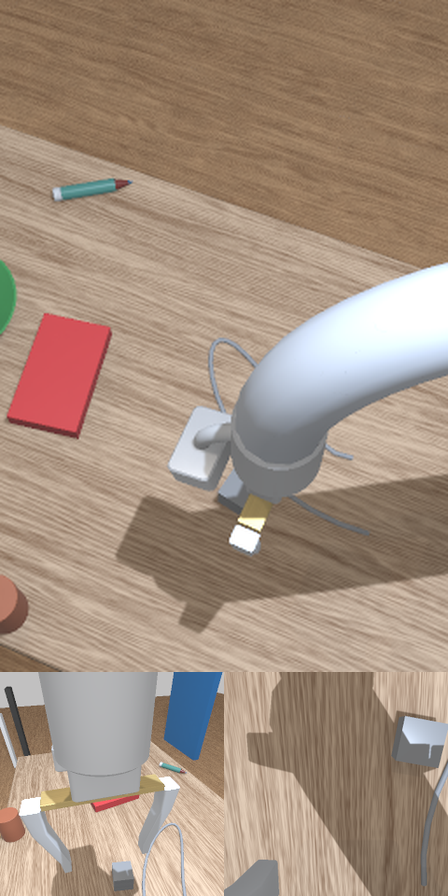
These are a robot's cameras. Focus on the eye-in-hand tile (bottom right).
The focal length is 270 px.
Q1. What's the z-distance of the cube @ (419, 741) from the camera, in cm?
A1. About 19.2 centimeters

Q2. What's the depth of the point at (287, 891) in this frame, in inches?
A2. About 10.5 inches

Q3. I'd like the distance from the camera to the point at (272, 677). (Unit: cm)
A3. About 22.5 centimeters

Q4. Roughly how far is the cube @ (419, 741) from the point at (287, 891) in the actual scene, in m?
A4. About 0.191 meters

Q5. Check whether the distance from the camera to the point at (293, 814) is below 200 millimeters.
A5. No

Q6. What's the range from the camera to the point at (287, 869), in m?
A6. About 0.262 meters

